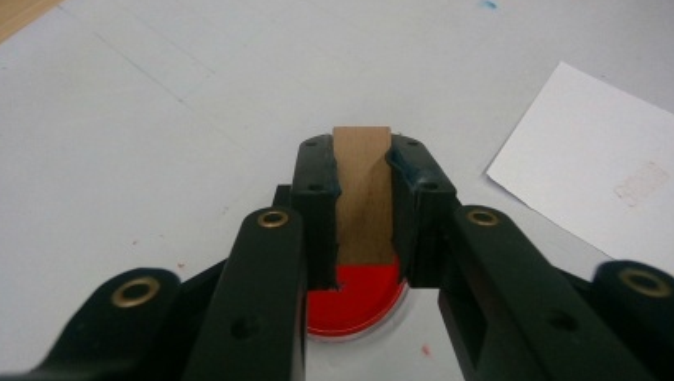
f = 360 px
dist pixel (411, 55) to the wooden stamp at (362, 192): 0.18 meters
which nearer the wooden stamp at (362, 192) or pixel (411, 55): The wooden stamp at (362, 192)
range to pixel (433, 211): 0.08 meters
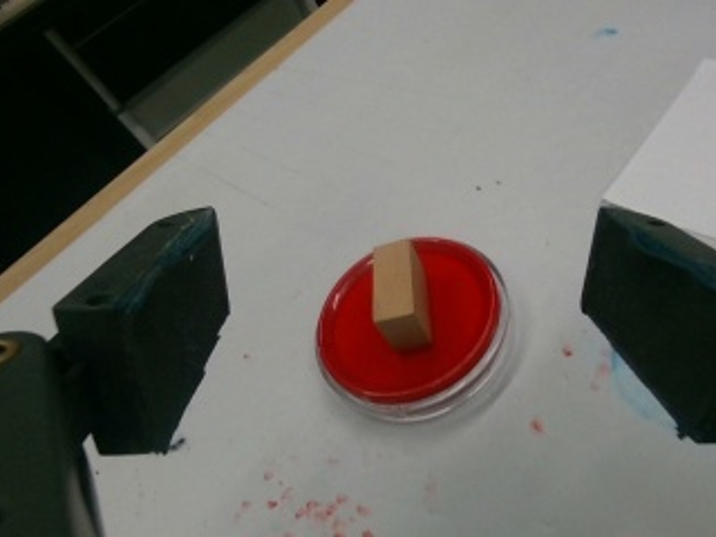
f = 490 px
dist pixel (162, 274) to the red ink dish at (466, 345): 0.12 meters
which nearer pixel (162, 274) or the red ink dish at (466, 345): Pixel (162, 274)
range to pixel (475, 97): 0.29 meters
